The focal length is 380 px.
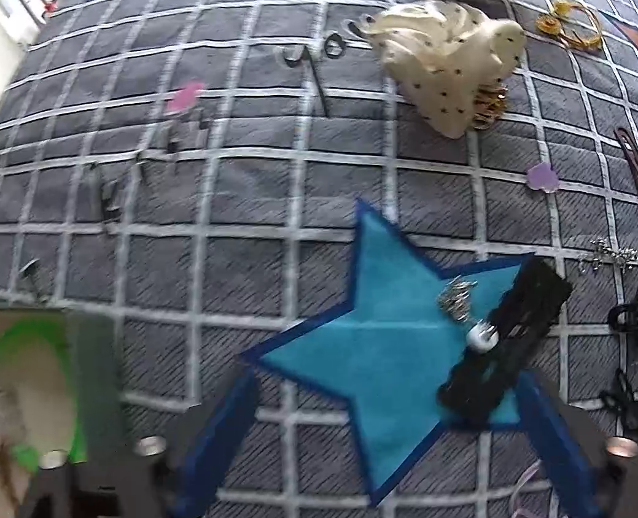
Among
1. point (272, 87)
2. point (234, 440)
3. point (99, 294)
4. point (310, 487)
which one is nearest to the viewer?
point (234, 440)

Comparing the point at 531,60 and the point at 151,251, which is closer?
the point at 151,251

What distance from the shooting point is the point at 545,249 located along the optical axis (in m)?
0.16

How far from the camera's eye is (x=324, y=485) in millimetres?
144

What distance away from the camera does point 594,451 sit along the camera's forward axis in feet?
0.19

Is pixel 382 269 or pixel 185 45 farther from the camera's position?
pixel 185 45

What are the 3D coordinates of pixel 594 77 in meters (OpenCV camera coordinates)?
(0.185, -0.131, 0.190)

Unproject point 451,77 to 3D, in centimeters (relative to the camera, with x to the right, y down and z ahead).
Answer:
(5.5, -8.0, 14.4)

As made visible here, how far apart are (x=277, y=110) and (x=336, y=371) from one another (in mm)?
131

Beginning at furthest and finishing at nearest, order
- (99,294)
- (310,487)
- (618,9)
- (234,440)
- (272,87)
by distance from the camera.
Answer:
(618,9)
(272,87)
(99,294)
(310,487)
(234,440)

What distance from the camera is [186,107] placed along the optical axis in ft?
0.62

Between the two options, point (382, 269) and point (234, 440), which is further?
point (382, 269)

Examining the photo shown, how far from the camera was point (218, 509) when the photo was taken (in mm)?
142

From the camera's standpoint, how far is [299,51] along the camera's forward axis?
0.19 meters

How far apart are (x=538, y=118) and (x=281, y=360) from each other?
18.9 cm

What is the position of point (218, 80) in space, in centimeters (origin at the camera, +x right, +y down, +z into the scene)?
(-5.9, -9.8, 19.1)

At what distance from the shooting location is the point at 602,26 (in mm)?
204

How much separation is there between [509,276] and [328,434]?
4.34 inches

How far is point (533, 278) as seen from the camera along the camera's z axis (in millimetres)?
154

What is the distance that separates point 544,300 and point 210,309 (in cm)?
15.2

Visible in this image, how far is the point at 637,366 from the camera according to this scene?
0.482ft

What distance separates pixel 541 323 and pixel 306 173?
0.430ft

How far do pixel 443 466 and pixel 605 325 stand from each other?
0.11 m
